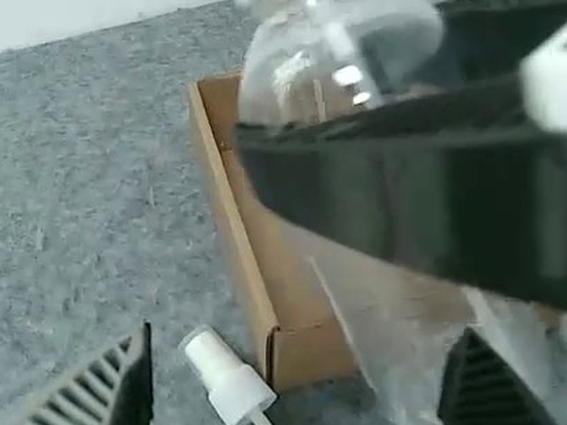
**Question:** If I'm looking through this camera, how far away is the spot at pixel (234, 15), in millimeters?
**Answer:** Roughly 482mm

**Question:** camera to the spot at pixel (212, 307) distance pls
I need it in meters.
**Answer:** Roughly 0.302m

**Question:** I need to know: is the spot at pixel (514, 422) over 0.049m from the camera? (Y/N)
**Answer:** Y

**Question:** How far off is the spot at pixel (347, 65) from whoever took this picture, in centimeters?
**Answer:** Roughly 11.3cm

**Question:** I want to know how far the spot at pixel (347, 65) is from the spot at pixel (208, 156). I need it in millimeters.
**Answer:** Roughly 199mm

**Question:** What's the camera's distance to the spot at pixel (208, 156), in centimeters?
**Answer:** Roughly 30.6cm

